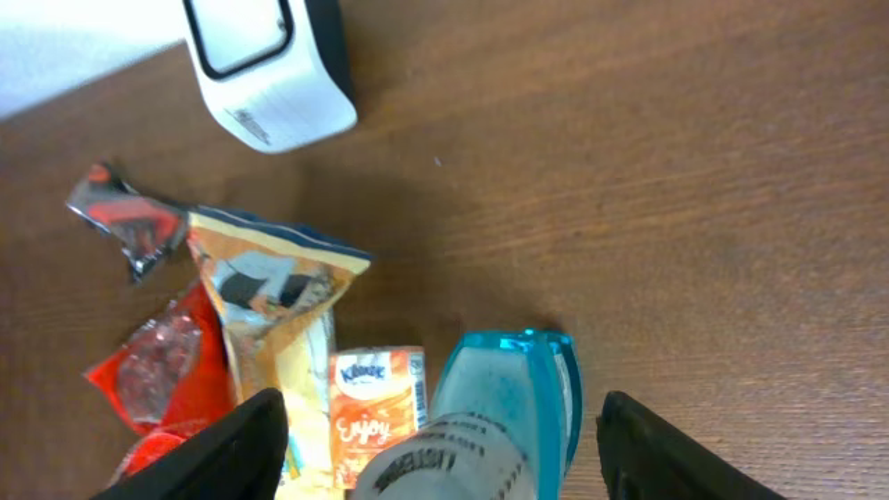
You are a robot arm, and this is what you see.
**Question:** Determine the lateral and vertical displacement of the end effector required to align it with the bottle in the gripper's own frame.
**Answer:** 1.1 centimeters to the right and 0.6 centimeters down

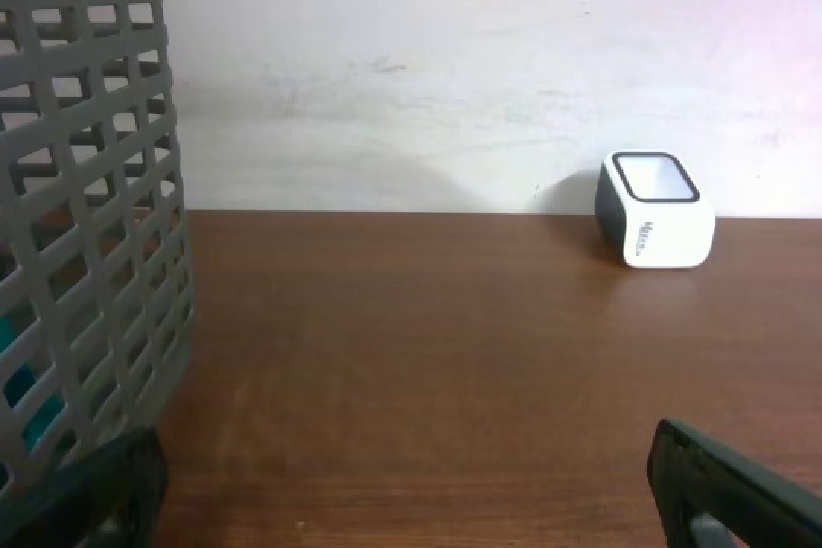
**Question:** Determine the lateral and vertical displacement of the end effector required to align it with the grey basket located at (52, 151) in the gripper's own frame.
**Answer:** 13.9 centimeters to the left and 3.2 centimeters up

